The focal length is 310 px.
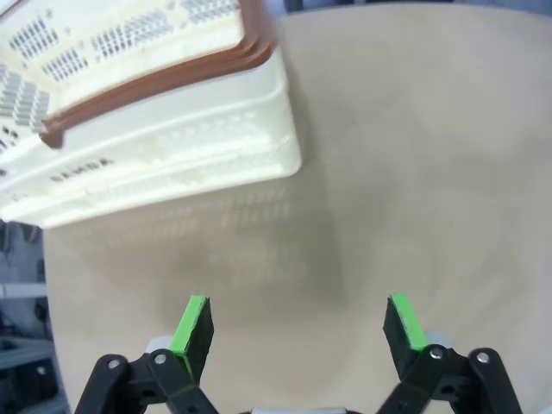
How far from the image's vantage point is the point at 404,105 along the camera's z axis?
0.331 metres

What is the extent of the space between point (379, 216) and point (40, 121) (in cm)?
49.9

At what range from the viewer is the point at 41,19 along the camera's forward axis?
0.866ft

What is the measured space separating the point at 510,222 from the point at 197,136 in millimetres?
342

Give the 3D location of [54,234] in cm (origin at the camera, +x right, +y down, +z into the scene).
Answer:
(-31.4, 3.1, 36.8)

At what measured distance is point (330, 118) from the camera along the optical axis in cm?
34.0

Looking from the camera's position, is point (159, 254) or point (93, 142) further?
point (159, 254)

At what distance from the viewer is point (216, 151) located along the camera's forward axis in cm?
24.4

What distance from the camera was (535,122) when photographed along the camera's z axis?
0.986ft

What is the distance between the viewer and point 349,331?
11.74 inches

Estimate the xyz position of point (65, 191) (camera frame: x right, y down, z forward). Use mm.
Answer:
(-208, -22, 264)

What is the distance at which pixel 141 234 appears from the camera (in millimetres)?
349

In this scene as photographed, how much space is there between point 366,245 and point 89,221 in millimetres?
344

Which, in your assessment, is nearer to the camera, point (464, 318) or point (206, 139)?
point (206, 139)

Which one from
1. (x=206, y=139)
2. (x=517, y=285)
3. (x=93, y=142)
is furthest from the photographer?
(x=517, y=285)

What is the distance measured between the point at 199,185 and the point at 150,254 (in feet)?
0.338

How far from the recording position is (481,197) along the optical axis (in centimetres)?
29.9

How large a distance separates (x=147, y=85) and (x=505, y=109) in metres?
0.407

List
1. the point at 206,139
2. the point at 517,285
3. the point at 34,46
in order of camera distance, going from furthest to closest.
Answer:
the point at 34,46, the point at 517,285, the point at 206,139

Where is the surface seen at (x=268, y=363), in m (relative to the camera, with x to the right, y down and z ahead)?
(-0.006, 0.159, 0.304)

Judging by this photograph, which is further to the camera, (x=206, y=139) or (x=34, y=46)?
(x=34, y=46)

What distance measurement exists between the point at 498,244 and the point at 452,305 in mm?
89

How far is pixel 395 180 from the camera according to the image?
0.318 m
